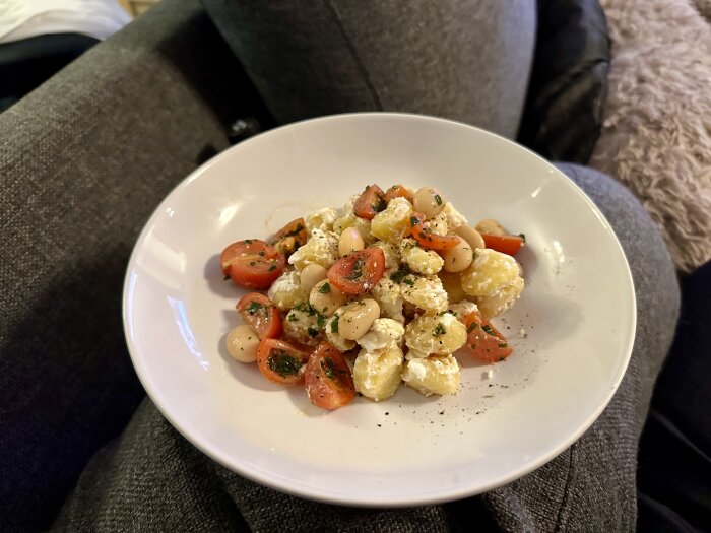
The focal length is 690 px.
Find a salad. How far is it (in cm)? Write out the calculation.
Position in the image: (373, 297)
Opposite edges: (230, 331), (522, 273)
Size in pixels = √((522 − 230)² + (331 − 273)²) = 298 px
True size ≈ 14.3 cm
Distance = focal length × true size ÷ size in pixels = 690 × 14.3 ÷ 298 = 33.1 cm
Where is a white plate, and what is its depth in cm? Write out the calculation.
Position in the image: (408, 421)
Opposite edges: (124, 304), (632, 328)
Size in pixels = √((632 − 124)² + (328 − 304)²) = 509 px
True size ≈ 24.1 cm
Distance = focal length × true size ÷ size in pixels = 690 × 24.1 ÷ 509 = 32.7 cm
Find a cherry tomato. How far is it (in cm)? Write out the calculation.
Position in the image: (328, 378)
Opposite edges: (321, 342), (335, 408)
Size in pixels = √((335 − 321)² + (408 − 342)²) = 67 px
True size ≈ 3.1 cm
Distance = focal length × true size ÷ size in pixels = 690 × 3.1 ÷ 67 = 31.9 cm
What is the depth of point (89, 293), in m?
0.42
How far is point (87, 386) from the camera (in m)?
0.42
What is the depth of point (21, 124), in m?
0.40
